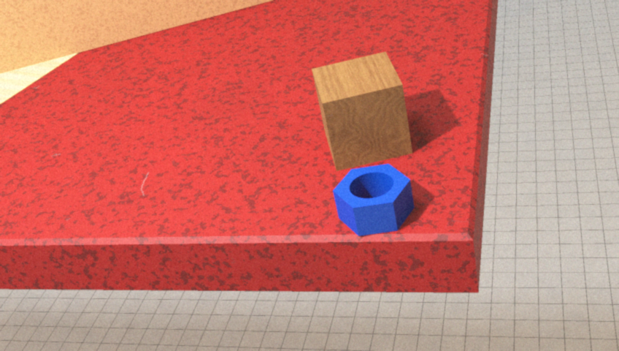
Query: Measure how much further back pixel (x=30, y=38) is relative to the nut @ (x=375, y=209). Use millimetres. No need to be exact.
Result: approximately 204 mm
Query: How do the block @ (x=363, y=110) and pixel (x=58, y=34) compare, which is closer to the camera?
Result: the block @ (x=363, y=110)
Query: Depth of pixel (x=359, y=336) from the viewer? Use millimetres. No need to be exact.
Result: approximately 1333 mm
Query: What distance is pixel (x=324, y=145) from the camera at? Use millimetres. No need to be exact.
Result: approximately 360 mm
Query: depth of pixel (x=258, y=145)
Use millimetres. No need to be exact.
Result: approximately 370 mm
Query: farther from camera: pixel (x=125, y=131) than pixel (x=368, y=211)? Return a boolean.
Result: true
Query: How much distance lies between pixel (x=258, y=145) and pixel (x=30, y=38), point to point? Use millimetres. No need to be exact.
Result: approximately 210 mm
